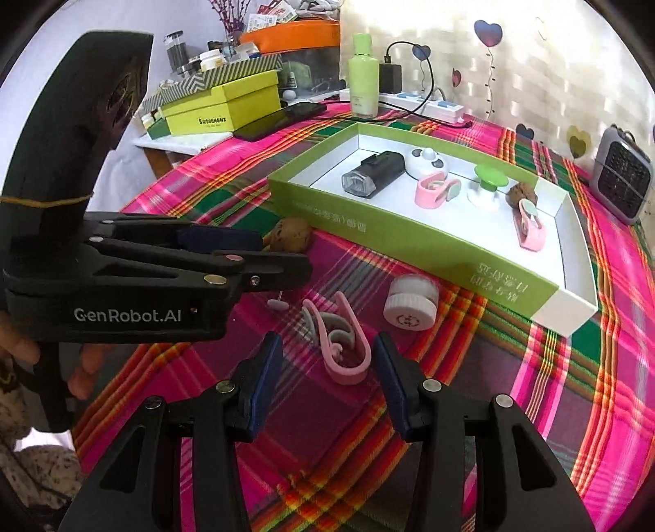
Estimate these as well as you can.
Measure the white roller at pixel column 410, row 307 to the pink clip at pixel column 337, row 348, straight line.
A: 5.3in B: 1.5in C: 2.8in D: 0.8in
B
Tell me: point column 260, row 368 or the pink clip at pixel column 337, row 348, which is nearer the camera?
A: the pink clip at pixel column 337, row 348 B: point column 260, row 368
B
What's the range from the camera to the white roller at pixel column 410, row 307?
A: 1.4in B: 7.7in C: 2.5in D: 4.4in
D
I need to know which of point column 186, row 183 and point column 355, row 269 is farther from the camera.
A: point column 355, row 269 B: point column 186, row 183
B
